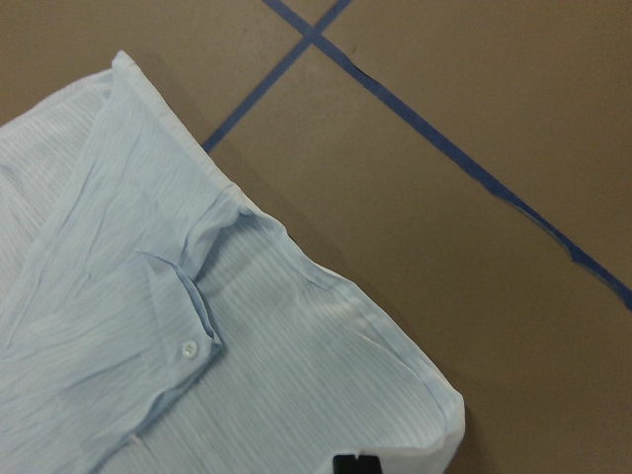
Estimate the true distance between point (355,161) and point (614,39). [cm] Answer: 19.5 cm
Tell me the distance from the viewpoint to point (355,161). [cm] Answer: 34.3 cm
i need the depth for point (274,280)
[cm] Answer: 33.9 cm
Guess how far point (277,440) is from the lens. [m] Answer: 0.319 m
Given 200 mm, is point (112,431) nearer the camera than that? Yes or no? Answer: no
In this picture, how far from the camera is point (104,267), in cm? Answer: 37.7 cm
